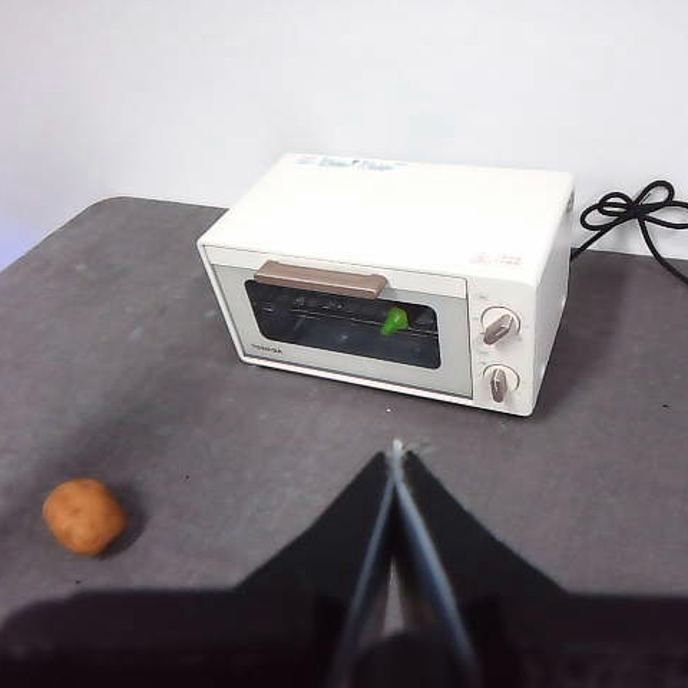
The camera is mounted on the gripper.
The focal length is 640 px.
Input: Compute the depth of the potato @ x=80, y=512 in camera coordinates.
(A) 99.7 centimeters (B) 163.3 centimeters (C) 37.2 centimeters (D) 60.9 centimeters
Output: (D)
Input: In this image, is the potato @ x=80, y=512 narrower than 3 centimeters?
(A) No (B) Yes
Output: (A)
